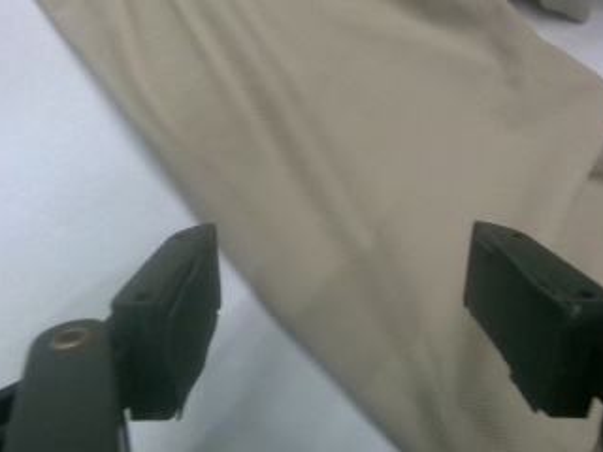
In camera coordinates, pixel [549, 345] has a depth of 71 mm.
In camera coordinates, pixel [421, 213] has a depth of 153 mm.
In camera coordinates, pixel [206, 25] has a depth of 195 mm.
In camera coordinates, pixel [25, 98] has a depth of 165 mm.
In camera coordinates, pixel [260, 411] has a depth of 117 mm.
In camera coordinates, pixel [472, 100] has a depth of 183 mm.
